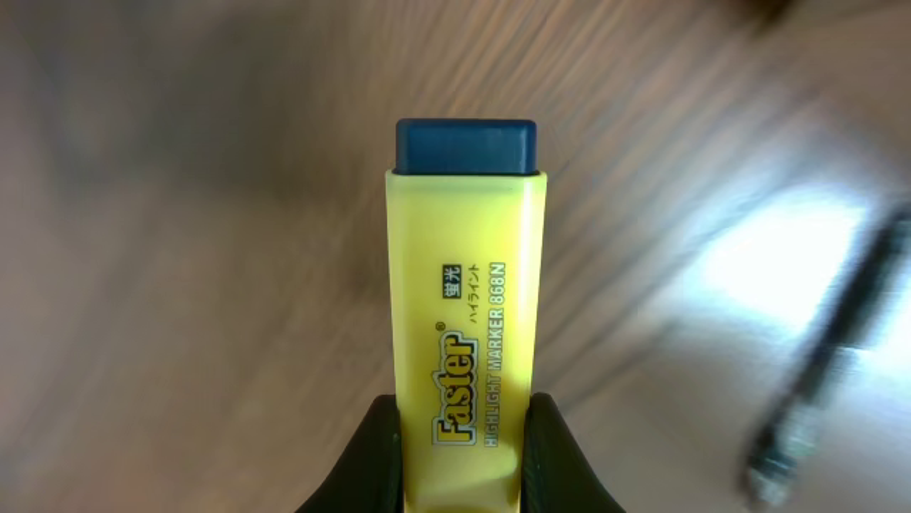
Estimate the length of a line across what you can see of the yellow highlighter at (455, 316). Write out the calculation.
Physical size ≈ 2.3 cm
Endpoints: (393, 316), (535, 316)
Size in the image = 535 - 393 = 142 px
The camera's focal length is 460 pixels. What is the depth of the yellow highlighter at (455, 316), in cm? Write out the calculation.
Distance = focal length × physical size / size in the image = 460 × 2.3 / 142 = 7.5 cm
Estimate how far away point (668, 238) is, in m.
0.183
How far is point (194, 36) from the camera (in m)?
0.180
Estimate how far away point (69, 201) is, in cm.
20.7
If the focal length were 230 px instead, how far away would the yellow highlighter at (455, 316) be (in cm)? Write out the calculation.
Distance = focal length × physical size / size in the image = 230 × 2.3 / 142 = 3.7 cm
